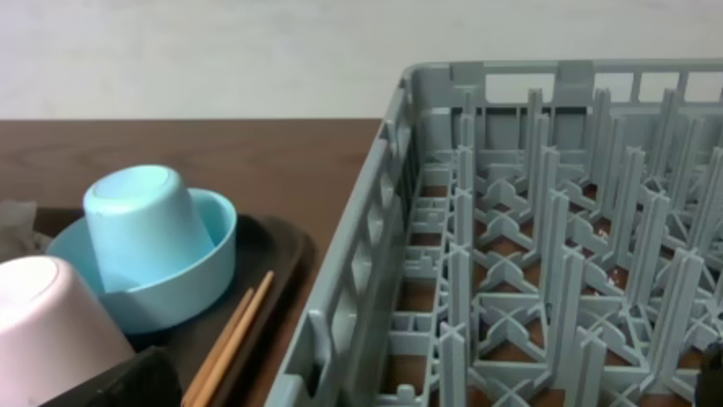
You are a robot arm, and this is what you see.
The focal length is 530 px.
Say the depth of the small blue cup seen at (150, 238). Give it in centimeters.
Its depth is about 31.0cm.
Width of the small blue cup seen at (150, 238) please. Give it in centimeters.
Looks like 6.2cm.
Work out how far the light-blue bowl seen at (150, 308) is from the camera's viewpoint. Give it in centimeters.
I'd say 32.3cm.
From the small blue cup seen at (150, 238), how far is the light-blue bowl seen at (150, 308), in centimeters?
Around 4.6cm, point to point.
